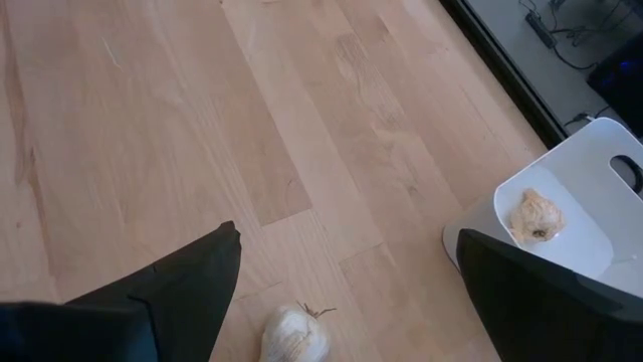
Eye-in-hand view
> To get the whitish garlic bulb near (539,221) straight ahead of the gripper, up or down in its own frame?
down
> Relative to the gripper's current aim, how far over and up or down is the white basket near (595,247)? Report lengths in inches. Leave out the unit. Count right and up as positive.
+10.6, -4.8
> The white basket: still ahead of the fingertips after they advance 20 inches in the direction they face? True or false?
false
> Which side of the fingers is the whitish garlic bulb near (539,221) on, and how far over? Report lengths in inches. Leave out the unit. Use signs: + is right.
+7.2
